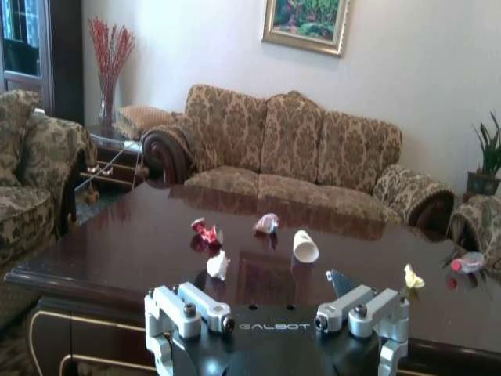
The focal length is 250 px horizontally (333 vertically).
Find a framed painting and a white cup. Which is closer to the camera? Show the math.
Framed painting: pixel (311, 25), depth ≈ 251.6 cm
White cup: pixel (305, 250), depth ≈ 88.2 cm
Depths: 88.2 < 251.6
Closer to the camera: white cup
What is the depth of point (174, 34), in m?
2.56
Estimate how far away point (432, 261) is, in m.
1.07
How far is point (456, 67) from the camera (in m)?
2.55
